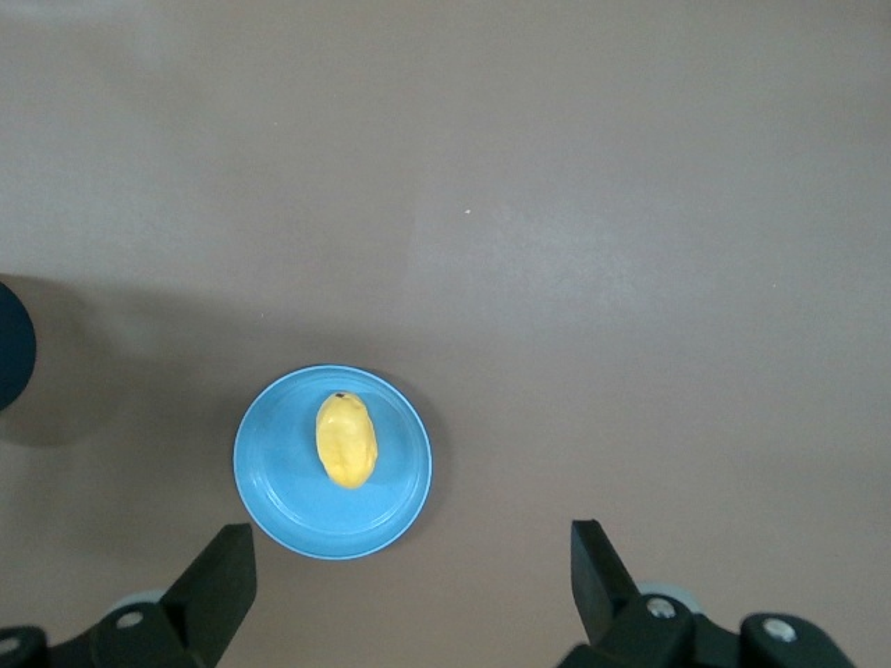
Identify whether the potato is left or right of the gripper in the image.
=> Left
Distance from the jaw tips to the potato along the approach axis (cm)? Round it. Don't use digits.
=> Thirty-two centimetres
